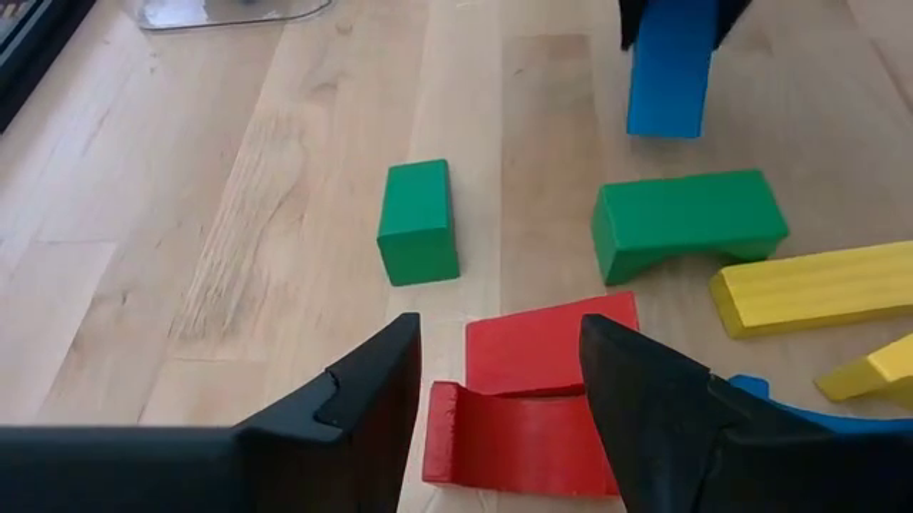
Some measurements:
Question: Do you know how far the fingertips are from the yellow block at (x=835, y=287)?
(A) 194 mm
(B) 134 mm
Answer: B

Question: Compute the distance from the fingertips to the red block at (x=521, y=344).
(A) 94 mm
(B) 60 mm
(C) 231 mm
(D) 148 mm
Answer: B

Question: How should the TCP move vertically in its camera image, up or down, to point straight at the green block at (x=705, y=213)?
(A) down
(B) up
Answer: B

Question: Determine whether the green block at (x=705, y=213) is positioned to the right of the gripper in the frame.
(A) Yes
(B) No
Answer: A

Question: In this picture, how far from the camera is the green block at (x=705, y=213)?
(A) 166 mm
(B) 100 mm
Answer: A

